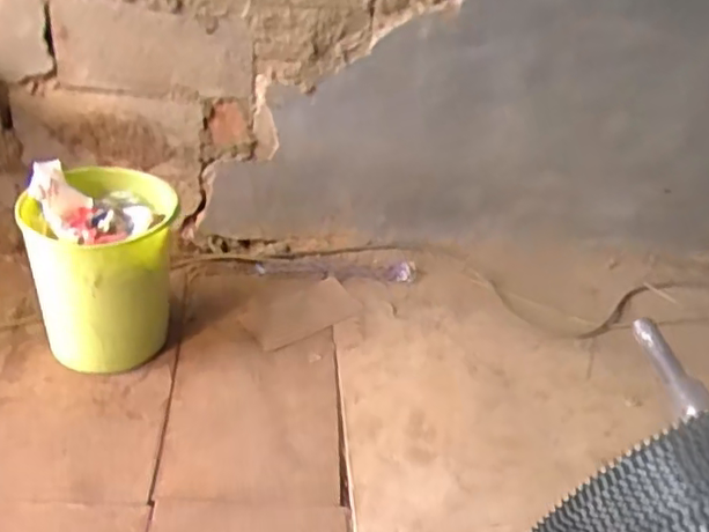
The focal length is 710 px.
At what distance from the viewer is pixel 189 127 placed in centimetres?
129.8

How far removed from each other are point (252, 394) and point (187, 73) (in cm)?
57.0

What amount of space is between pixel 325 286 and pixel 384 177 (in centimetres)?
24.9

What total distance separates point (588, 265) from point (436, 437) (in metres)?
0.593

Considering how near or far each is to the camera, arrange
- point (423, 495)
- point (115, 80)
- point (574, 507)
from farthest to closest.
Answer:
point (115, 80) → point (423, 495) → point (574, 507)

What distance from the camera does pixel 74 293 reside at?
107.6 centimetres

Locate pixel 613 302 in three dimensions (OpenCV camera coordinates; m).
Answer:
(0.546, 0.077, 1.487)

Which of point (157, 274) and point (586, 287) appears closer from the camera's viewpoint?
point (157, 274)

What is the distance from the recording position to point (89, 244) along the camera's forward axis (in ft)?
3.423

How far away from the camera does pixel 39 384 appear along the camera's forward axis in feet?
3.802

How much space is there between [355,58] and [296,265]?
1.397ft

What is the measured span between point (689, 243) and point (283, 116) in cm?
103.0

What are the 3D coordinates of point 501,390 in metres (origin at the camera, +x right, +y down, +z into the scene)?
(0.271, 0.229, 1.306)

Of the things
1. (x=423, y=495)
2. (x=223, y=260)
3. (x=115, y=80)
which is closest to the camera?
(x=423, y=495)

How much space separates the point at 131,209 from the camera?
113.1cm

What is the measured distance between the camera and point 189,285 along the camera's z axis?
4.481 feet

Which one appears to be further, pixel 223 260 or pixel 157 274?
pixel 223 260

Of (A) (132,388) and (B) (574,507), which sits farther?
(A) (132,388)

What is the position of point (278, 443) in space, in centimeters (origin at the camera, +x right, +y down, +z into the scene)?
(-12.8, 29.8, 120.2)

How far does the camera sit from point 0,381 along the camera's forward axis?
1.154 meters

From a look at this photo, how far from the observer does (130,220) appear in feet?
3.690

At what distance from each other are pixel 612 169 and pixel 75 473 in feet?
4.002

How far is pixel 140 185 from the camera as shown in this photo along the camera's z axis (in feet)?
3.737
